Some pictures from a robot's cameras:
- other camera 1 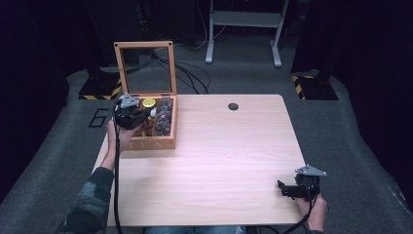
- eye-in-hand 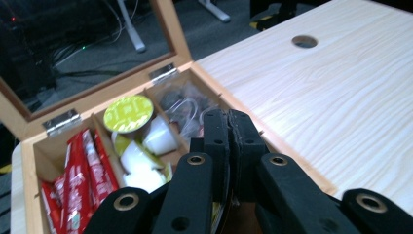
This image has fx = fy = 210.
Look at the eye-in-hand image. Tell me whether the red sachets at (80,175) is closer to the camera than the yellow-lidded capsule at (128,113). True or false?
true
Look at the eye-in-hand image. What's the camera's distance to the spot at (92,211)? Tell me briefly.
182 millimetres, roughly.
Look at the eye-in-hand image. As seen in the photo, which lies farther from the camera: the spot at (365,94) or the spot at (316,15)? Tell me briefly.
My answer is the spot at (316,15).
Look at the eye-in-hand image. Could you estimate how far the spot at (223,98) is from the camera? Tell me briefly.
It's roughly 250 millimetres from the lens.
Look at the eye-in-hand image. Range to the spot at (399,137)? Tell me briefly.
Maybe 278 millimetres.
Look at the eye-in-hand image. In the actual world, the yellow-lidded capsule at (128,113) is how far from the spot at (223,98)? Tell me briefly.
Roughly 108 millimetres in a straight line.
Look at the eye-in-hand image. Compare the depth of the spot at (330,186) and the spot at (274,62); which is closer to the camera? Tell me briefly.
Going with the spot at (330,186).
